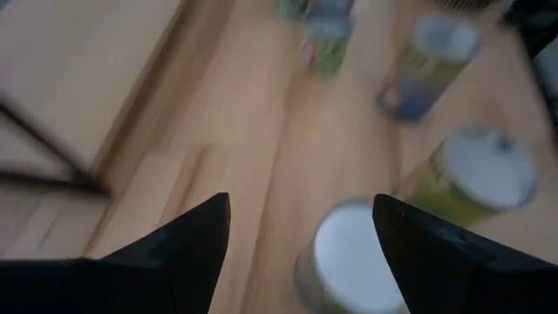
For the tool tip to get to the white-topped can seen at <354, 261>, move it 34 mm to the right, 60 mm down and 42 mm forward.
